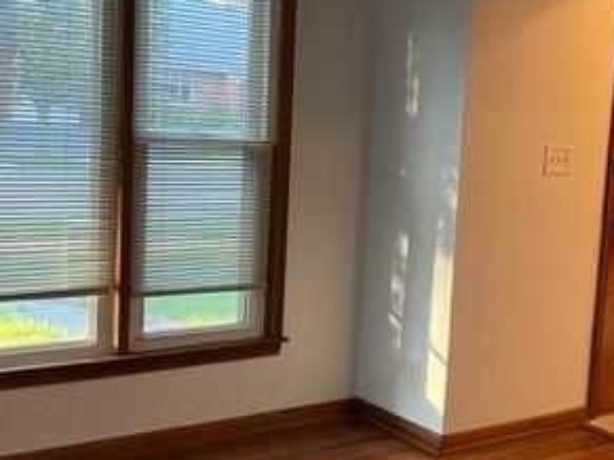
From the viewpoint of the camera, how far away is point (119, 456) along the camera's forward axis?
3.77m

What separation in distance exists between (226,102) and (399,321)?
111 centimetres

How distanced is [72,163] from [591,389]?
2345mm

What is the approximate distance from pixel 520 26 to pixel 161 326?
5.79ft

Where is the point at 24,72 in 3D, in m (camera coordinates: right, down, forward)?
(-0.91, -0.51, 3.41)

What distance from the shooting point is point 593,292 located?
4.19 m

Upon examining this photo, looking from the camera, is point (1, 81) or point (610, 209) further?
point (610, 209)

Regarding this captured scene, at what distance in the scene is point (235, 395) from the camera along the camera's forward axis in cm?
402

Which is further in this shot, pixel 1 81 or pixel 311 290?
pixel 311 290

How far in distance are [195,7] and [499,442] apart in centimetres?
205

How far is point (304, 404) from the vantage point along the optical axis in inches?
165

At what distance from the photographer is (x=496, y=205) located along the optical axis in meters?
3.83

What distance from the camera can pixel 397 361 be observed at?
13.4ft

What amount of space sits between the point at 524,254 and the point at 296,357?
3.37ft

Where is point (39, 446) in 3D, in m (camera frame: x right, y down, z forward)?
(-0.92, 0.76, 3.63)

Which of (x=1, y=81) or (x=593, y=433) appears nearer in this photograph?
(x=1, y=81)

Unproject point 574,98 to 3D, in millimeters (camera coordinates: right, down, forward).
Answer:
(1077, -533, 3941)

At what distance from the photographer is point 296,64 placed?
154 inches

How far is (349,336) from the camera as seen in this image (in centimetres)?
428

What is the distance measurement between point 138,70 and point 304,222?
904 millimetres

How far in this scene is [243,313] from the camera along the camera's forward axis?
405 centimetres
